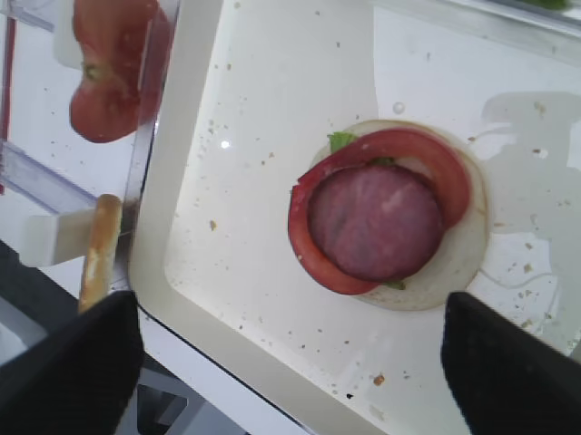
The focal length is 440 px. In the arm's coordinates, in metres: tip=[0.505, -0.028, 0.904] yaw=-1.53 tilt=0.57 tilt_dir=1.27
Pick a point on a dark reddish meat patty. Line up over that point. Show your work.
Dark reddish meat patty: pixel (376, 224)
Going straight down, the gripper lands at: (395, 246)
Gap right in the picture ≈ -0.009 m
Gap up in the picture ≈ 0.009 m
Picture right, in the arm's axes = (cos(yaw), sin(yaw)) = (cos(-1.53), sin(-1.53)) = (0.041, -0.999)
Picture up, in the arm's axes = (-sin(yaw), cos(yaw)) = (0.999, 0.041)
Move = gap right * picture right + gap up * picture up = -0.009 * (0.041, -0.999) + 0.009 * (0.999, 0.041) = (0.009, 0.009) m
Target = tip + move = (0.505, -0.028) + (0.009, 0.009) = (0.514, -0.019) m
Length of the move = sqrt(0.009^2 + 0.009^2) = 0.013 m
Lined up before the move (within 0.02 m)? 0.013 < 0.02, so yes
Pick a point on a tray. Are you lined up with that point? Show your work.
Tray: pixel (295, 72)
Going straight down, the gripper lands at: (395, 246)
Gap right in the picture ≈ -0.070 m
Gap up in the picture ≈ 0.079 m
Picture right, in the arm's axes = (cos(yaw), sin(yaw)) = (cos(-1.53), sin(-1.53)) = (0.041, -0.999)
Picture up, in the arm's axes = (-sin(yaw), cos(yaw)) = (0.999, 0.041)
Move = gap right * picture right + gap up * picture up = -0.070 * (0.041, -0.999) + 0.079 * (0.999, 0.041) = (0.076, 0.073) m
Target = tip + move = (0.505, -0.028) + (0.076, 0.073) = (0.581, 0.045) m
Length of the move = sqrt(0.076^2 + 0.073^2) = 0.105 m
Lined up (within 0.02 m)? 0.105 >= 0.02, so no
